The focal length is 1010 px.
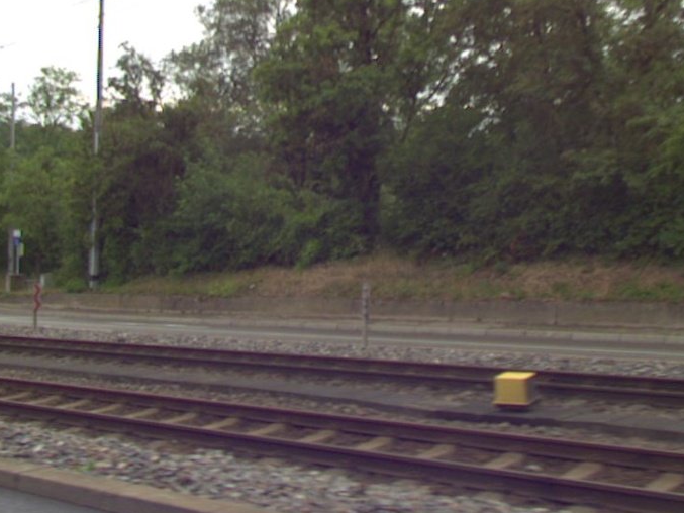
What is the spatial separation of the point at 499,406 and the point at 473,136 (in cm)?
1917

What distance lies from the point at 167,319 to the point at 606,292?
51.6 feet

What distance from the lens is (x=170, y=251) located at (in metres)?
36.3

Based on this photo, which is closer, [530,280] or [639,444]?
[639,444]

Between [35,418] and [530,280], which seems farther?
[530,280]

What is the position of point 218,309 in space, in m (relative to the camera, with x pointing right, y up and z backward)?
(-3.99, -1.66, -32.26)

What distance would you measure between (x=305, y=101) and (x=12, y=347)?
13.1 meters

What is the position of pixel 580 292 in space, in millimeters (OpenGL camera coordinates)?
(5637, -831, -24364)

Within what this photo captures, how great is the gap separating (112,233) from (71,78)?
31357mm

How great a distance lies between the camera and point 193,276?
35777 mm

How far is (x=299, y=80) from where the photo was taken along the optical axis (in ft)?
99.5

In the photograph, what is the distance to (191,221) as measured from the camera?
34214mm

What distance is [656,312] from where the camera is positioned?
73.0 ft

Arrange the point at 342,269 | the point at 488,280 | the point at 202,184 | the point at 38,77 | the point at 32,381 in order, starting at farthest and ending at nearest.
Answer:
the point at 38,77
the point at 202,184
the point at 342,269
the point at 488,280
the point at 32,381

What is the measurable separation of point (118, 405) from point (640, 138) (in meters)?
18.2

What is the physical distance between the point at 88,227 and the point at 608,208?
72.0ft

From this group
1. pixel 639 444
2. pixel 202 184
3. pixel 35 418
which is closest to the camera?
pixel 639 444

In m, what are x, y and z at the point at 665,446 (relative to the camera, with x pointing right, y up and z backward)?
(2.70, -1.56, -8.62)

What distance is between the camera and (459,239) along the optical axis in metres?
28.0

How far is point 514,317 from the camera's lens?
2458 cm

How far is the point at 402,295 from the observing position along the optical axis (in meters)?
27.4

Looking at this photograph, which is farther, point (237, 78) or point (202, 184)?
point (237, 78)

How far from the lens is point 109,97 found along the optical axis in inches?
1451
